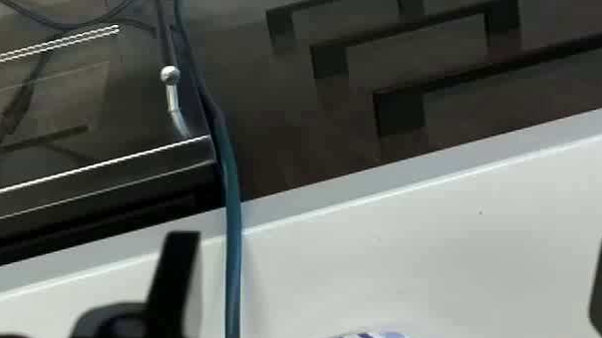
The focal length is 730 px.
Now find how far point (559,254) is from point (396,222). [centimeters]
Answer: Around 10.8 centimeters.
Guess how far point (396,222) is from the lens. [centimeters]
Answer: That's 43.0 centimeters.
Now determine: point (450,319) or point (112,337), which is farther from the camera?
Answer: Point (450,319) lies farther out.
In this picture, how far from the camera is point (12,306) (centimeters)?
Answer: It's 40.0 centimeters away.
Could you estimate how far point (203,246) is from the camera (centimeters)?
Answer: Somewhere near 41.4 centimeters.
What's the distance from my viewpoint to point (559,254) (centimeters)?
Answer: Approximately 45.7 centimeters.
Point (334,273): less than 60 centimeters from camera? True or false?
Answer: True
